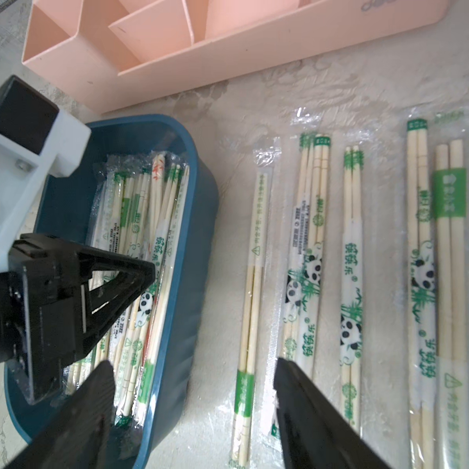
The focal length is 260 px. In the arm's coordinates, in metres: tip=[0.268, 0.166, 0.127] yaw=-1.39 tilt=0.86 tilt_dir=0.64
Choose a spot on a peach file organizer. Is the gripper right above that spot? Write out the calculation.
Peach file organizer: pixel (97, 64)
Spot straight below the gripper: (268, 349)
Error right in the picture ≈ -0.121 m
Error up in the picture ≈ 0.226 m
Picture right, in the arm's axes = (cos(yaw), sin(yaw)) = (cos(-1.39), sin(-1.39)) = (0.180, -0.984)
Picture up, in the arm's axes = (-sin(yaw), cos(yaw)) = (0.984, 0.180)
Move = error right · picture right + error up · picture up = -0.121 · (0.180, -0.984) + 0.226 · (0.984, 0.180) = (0.201, 0.160) m
Target = tip + move = (0.268, 0.166) + (0.201, 0.160) = (0.469, 0.326) m
Length of the move = √(0.201² + 0.160²) = 0.257 m
Lined up (within 0.02 m)? 0.257 ≥ 0.02, so no
